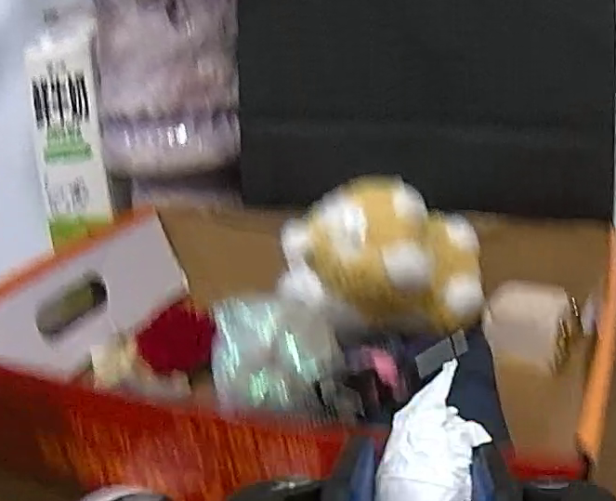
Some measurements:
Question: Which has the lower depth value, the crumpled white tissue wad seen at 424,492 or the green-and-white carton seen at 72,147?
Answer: The crumpled white tissue wad is closer.

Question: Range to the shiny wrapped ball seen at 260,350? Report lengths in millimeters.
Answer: It's about 303 millimeters away.

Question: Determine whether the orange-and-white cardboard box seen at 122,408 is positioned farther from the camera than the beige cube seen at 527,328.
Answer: no

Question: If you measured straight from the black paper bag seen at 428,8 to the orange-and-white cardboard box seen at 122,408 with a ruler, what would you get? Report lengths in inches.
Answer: Roughly 11.6 inches.

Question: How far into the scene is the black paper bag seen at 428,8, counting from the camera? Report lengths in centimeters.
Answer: I'd estimate 40.7 centimeters.

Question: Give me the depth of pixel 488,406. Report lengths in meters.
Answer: Somewhere near 0.292 meters.

